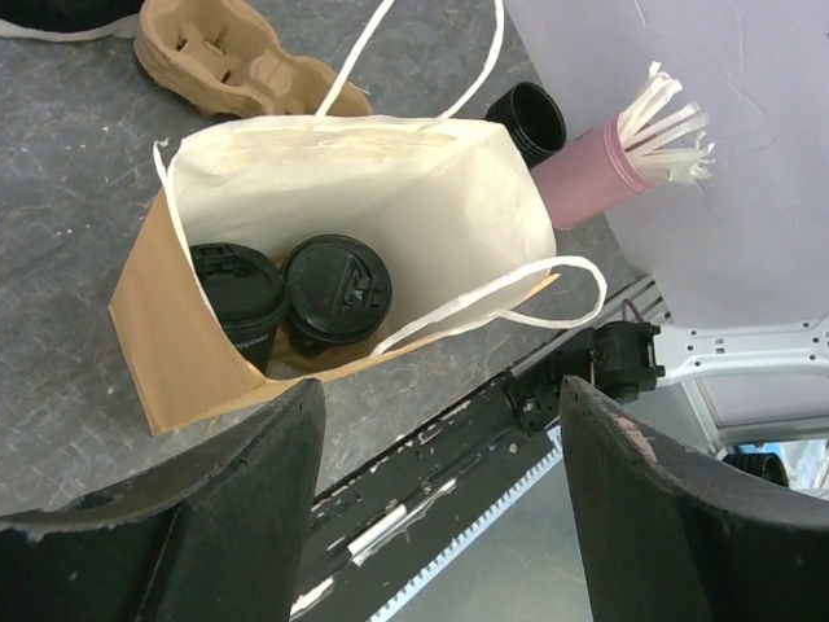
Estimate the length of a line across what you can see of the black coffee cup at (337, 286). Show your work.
True size ≈ 8.6 cm
Edge pixels: (333, 235), (342, 345)
Size in pixels = sqrt((342 - 333)^2 + (345 - 235)^2) = 110 px
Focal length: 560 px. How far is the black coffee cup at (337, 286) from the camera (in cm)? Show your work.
Depth = focal length * true size / size in pixels = 560 * 8.6 / 110 = 43.8 cm
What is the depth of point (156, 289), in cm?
31.8
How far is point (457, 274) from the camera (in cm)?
43.2
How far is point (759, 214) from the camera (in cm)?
78.5
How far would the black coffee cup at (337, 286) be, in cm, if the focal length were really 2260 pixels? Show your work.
Depth = focal length * true size / size in pixels = 2260 * 8.6 / 110 = 176.7 cm
